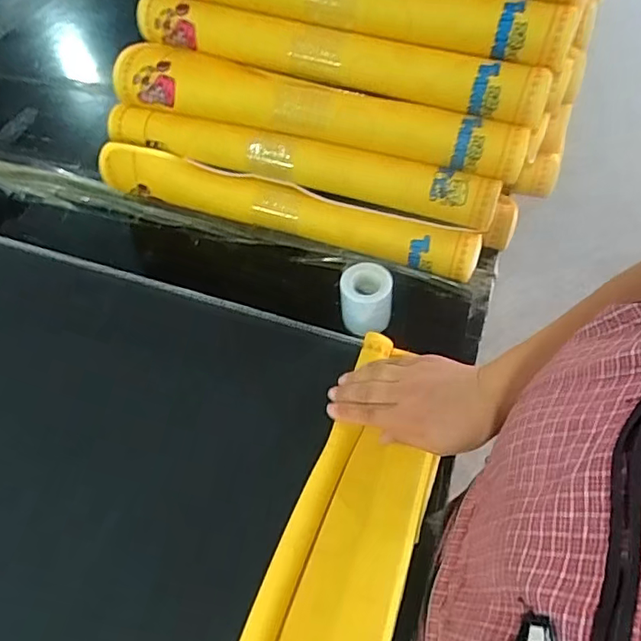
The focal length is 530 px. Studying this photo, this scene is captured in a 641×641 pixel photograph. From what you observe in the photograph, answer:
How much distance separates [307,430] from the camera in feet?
1.805

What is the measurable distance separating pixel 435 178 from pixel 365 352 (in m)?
0.213

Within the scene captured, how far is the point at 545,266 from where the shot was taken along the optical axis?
1.725 metres

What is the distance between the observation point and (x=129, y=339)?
62.5 cm

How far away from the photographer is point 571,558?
214mm

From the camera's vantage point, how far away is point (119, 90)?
686 mm

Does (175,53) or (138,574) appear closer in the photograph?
(138,574)

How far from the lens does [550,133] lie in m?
0.653

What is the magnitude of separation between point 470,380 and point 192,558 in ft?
1.055

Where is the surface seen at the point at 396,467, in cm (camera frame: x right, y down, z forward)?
(7.2, 13.8, 49.8)

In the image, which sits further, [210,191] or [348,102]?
[210,191]

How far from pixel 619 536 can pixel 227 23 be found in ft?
2.247

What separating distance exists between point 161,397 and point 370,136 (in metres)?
0.379

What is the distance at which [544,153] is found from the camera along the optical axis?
67.7 centimetres

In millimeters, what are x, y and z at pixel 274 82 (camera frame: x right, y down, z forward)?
(-57, -299, 656)

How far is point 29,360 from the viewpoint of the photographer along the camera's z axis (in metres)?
0.652

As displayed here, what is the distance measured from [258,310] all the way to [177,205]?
8.65 inches

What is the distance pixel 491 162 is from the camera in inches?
22.35

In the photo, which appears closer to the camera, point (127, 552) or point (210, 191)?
point (127, 552)

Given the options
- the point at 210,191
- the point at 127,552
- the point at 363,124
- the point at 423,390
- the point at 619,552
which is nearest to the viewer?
the point at 619,552

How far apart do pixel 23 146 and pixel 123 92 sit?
29.5 centimetres

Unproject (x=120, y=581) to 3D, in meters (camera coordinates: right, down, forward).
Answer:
(-0.190, 0.248, 0.516)

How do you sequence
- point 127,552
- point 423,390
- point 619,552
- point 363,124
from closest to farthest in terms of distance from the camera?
1. point 619,552
2. point 423,390
3. point 127,552
4. point 363,124
